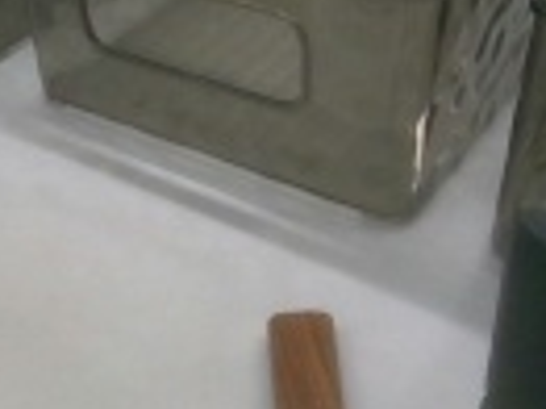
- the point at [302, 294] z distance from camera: 10 in
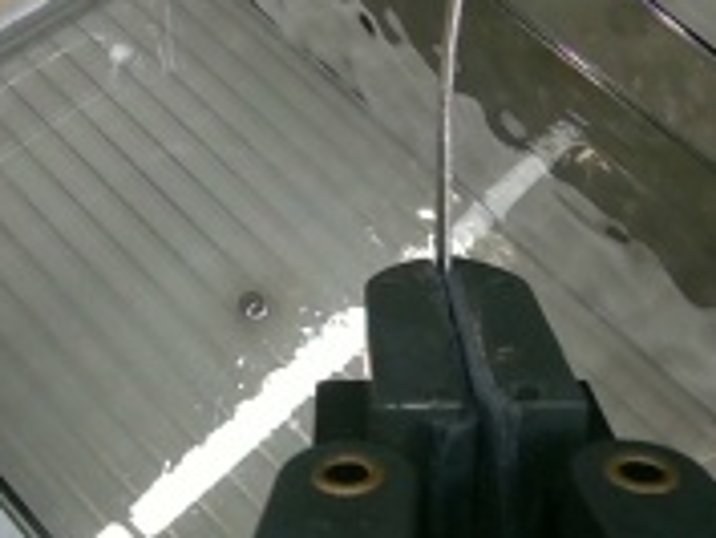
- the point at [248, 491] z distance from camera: 9 in
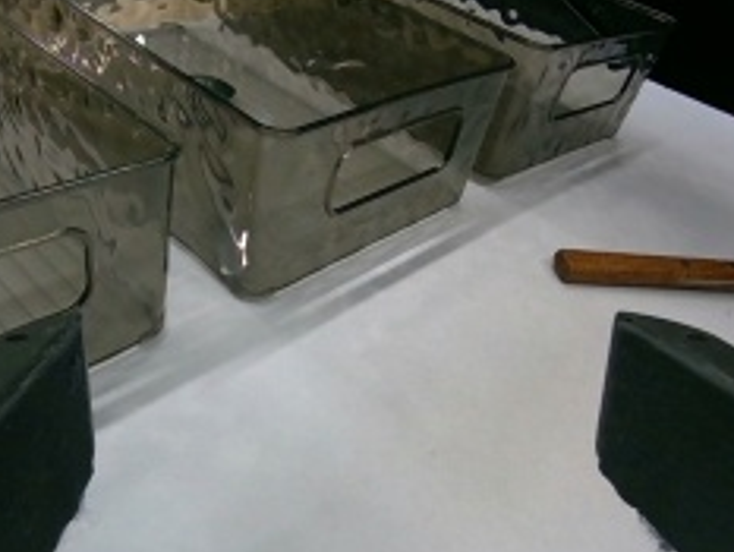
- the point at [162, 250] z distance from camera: 9 in
